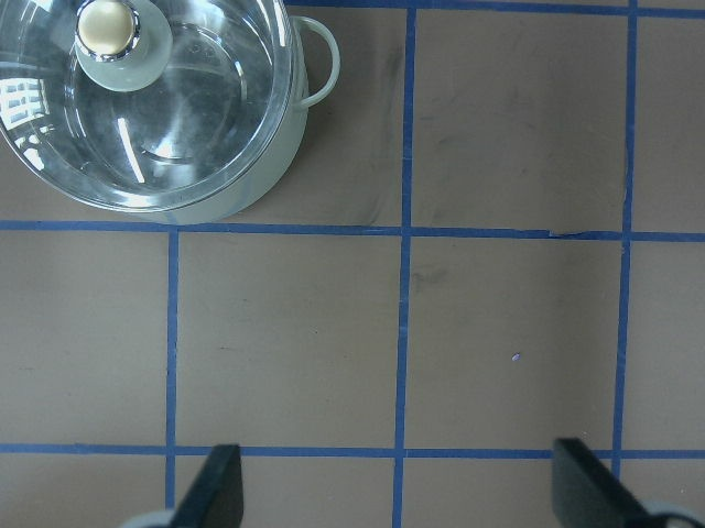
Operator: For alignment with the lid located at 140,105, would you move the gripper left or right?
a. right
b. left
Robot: b
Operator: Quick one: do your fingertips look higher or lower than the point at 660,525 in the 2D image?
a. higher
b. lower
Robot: a
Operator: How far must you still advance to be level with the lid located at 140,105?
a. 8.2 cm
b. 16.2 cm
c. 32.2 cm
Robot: c
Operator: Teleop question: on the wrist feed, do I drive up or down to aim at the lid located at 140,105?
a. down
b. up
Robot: b
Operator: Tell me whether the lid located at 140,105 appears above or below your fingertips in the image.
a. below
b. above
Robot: b
